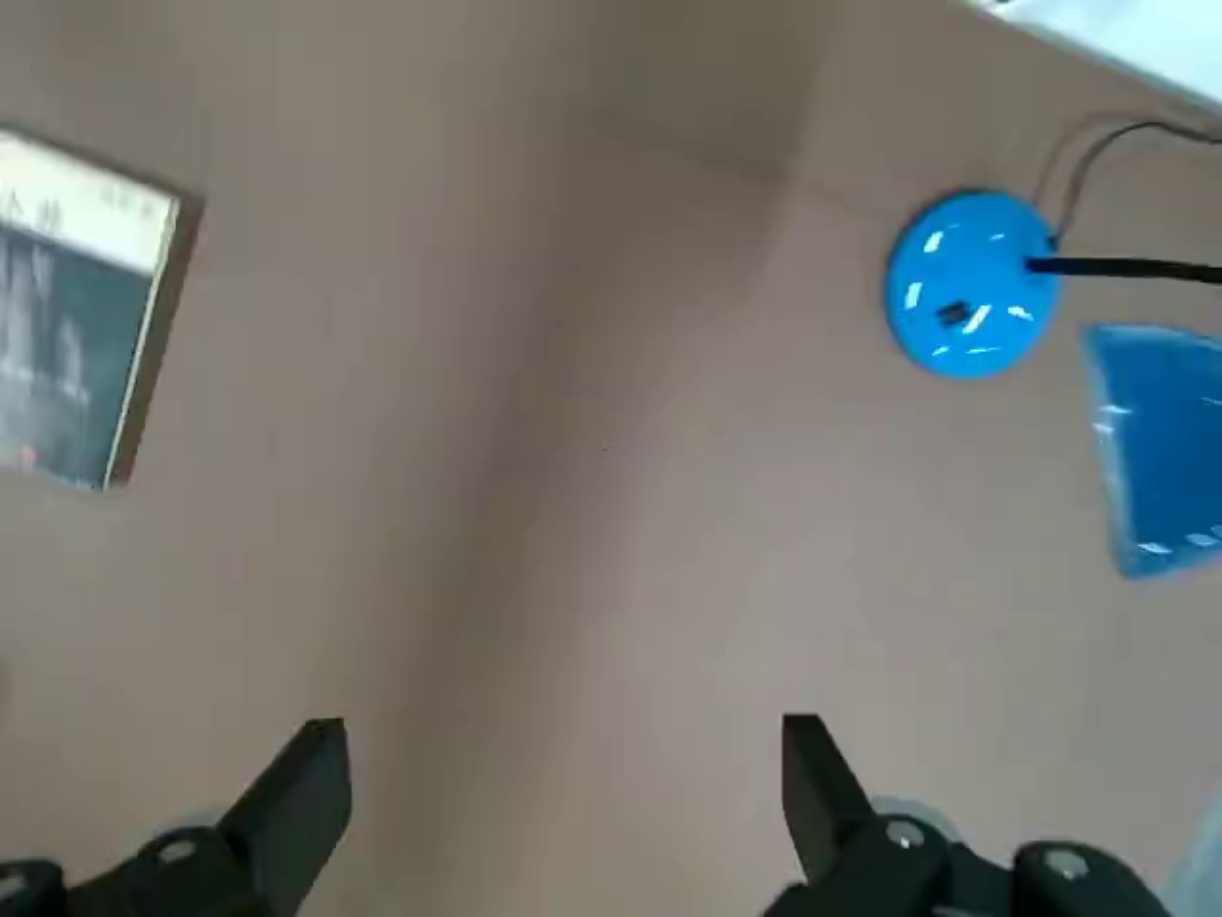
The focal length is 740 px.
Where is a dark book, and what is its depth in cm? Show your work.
Location: (77, 335)
Edge pixels: (28, 469), (103, 159)
Size in pixels = sqrt((103 - 28)^2 + (469 - 159)^2) = 319 px
Actual size ≈ 21.6 cm
Distance = focal length * actual size / size in pixels = 740 * 21.6 / 319 = 50.1 cm
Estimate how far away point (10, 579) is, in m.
0.533
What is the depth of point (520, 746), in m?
0.615
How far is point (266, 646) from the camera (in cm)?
56.8
